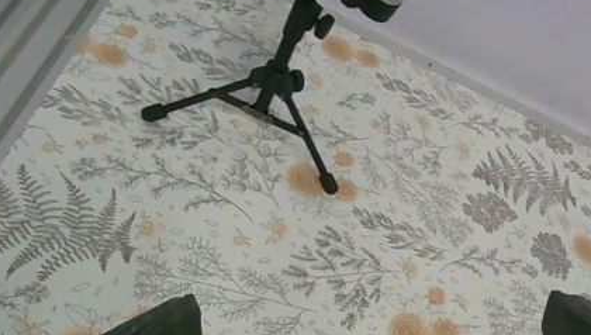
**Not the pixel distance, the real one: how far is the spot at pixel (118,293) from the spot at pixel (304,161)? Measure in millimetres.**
Approx. 226 millimetres

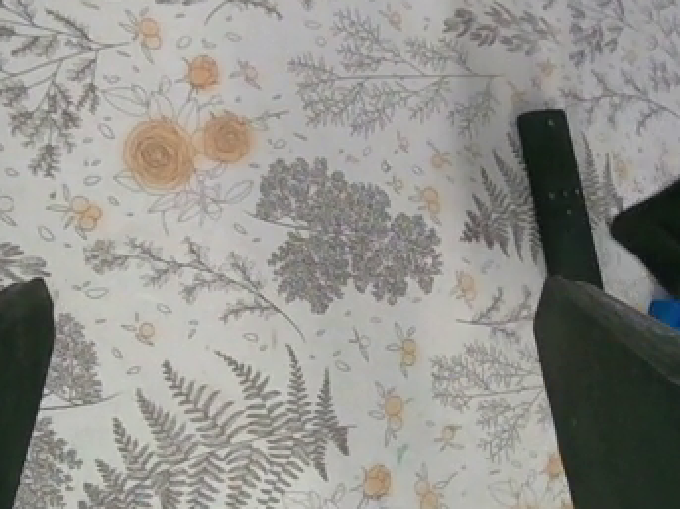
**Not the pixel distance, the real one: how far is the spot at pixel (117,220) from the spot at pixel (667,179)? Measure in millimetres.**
Approx. 433 millimetres

